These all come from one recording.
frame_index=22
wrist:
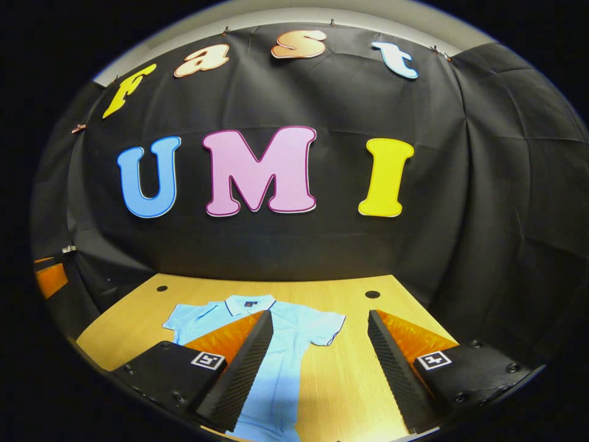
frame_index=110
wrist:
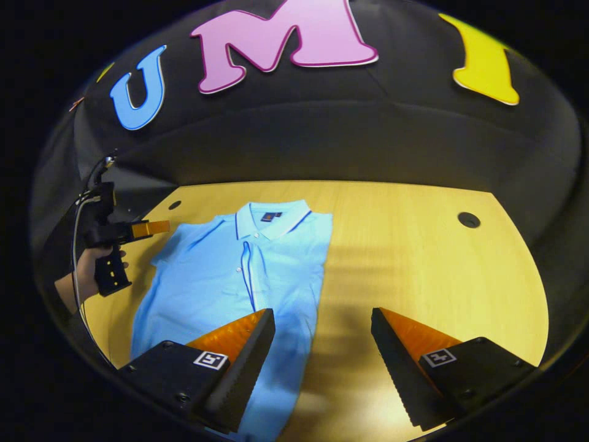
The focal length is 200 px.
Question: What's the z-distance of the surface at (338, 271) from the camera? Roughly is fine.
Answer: 27 cm

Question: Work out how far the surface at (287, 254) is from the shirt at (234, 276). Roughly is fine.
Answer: 10 cm

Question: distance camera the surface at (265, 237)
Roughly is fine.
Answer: 37 cm

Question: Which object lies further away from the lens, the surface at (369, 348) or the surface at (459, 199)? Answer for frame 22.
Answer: the surface at (459, 199)

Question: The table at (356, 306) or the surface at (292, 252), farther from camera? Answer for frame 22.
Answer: the surface at (292, 252)

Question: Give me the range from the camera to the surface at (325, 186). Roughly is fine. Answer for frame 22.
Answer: 60 cm

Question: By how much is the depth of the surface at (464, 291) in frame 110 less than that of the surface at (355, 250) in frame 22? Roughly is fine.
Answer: 50 cm

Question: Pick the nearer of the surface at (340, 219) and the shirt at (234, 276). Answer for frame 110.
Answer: the shirt at (234, 276)

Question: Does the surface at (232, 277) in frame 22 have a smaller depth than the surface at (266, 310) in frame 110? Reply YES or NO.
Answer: NO

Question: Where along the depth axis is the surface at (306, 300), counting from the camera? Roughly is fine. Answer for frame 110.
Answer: 24 cm

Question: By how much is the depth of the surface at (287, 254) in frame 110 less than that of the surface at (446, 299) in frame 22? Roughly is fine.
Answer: 24 cm

